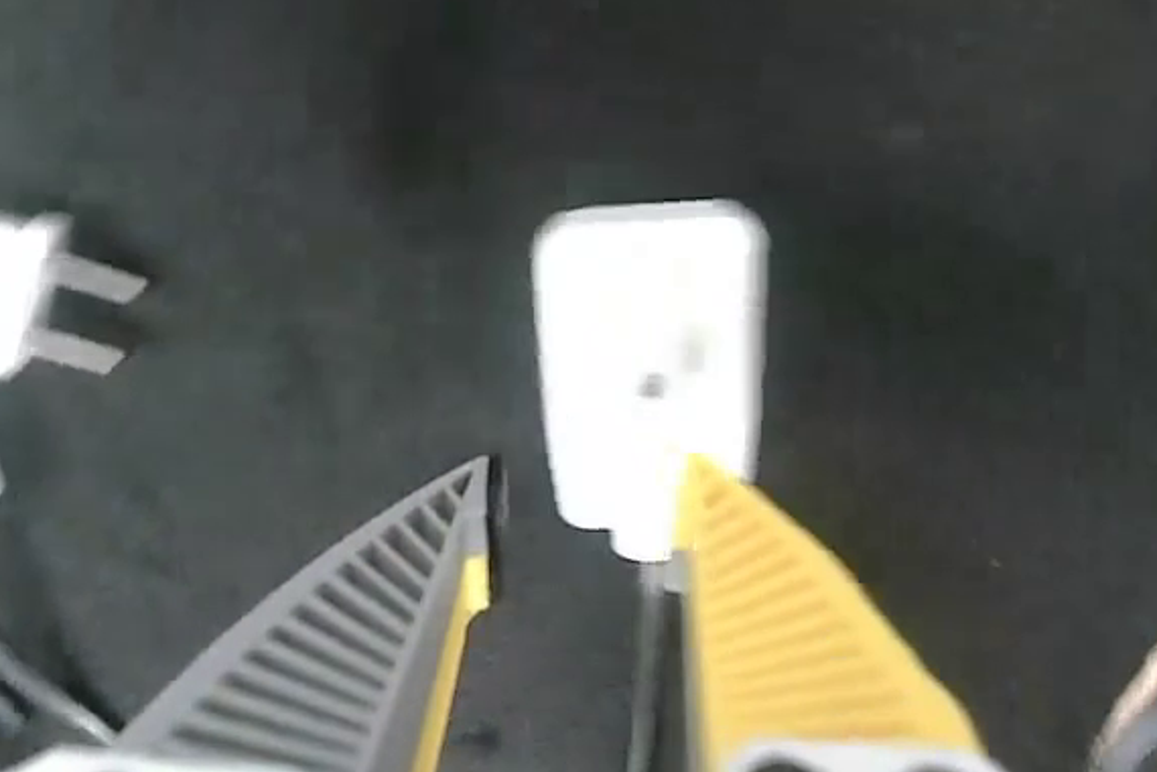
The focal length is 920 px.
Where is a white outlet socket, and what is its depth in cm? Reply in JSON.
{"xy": [648, 356], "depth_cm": 15.7}
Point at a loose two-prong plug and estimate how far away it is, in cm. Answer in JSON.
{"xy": [11, 297], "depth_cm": 14.9}
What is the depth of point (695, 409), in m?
0.16
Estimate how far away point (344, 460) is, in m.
0.17
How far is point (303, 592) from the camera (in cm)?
9.8
